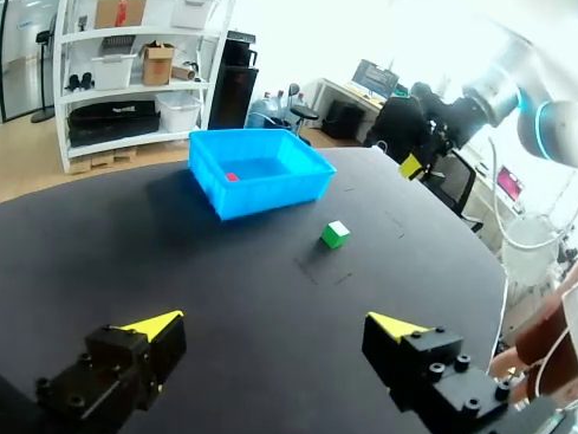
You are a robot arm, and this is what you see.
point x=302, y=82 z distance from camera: 246.9 centimeters.
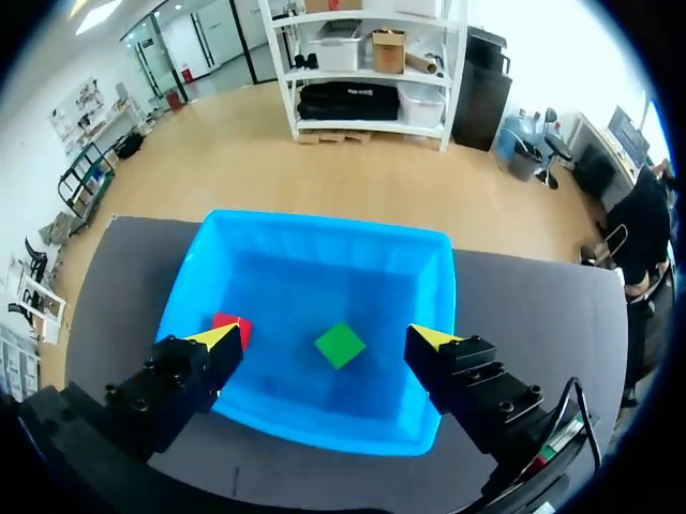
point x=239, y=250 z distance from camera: 24.3 centimeters.
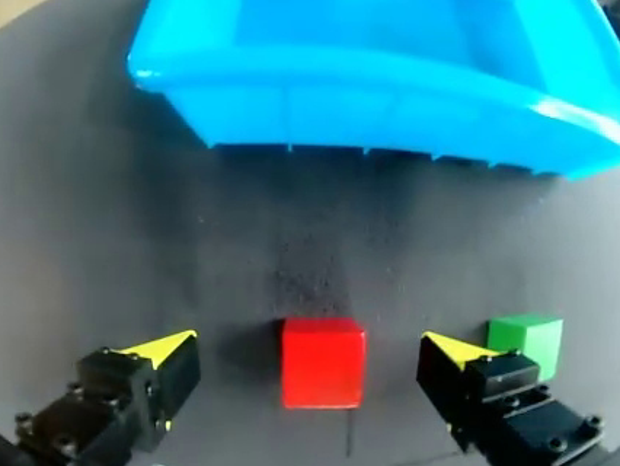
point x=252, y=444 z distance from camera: 12.1 centimeters.
